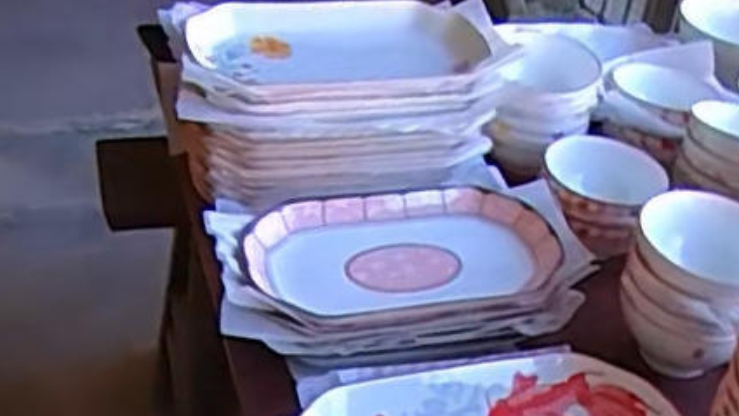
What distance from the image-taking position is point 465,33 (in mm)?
1055

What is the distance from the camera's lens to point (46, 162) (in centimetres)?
205.2

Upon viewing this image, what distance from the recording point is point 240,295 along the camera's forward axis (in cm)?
81.0

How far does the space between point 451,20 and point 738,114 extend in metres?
0.32

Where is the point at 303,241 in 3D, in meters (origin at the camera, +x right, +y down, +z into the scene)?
(-0.059, 0.030, 0.909)

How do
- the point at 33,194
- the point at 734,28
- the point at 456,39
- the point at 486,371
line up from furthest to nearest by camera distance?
the point at 33,194, the point at 734,28, the point at 456,39, the point at 486,371

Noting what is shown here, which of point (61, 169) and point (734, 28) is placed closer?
point (734, 28)

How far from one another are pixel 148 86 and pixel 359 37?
124.8 centimetres

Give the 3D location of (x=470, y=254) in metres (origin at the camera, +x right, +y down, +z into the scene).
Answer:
(0.093, 0.043, 0.921)

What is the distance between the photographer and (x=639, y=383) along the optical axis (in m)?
0.82

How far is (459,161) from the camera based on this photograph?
3.351ft

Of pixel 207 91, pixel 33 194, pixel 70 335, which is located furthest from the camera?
pixel 33 194

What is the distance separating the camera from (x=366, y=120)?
0.96 metres

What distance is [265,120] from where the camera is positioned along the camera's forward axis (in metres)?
0.94

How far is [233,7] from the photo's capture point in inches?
41.11

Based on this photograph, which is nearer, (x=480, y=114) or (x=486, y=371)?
(x=486, y=371)

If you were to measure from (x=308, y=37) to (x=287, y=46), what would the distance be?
31mm

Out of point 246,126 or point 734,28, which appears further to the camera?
point 734,28

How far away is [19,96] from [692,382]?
1690mm

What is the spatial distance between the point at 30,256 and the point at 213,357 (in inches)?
28.92

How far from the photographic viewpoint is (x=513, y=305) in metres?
0.85

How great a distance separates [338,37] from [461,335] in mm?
384

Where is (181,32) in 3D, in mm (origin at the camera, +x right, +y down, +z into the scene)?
(-181, -170, 990)
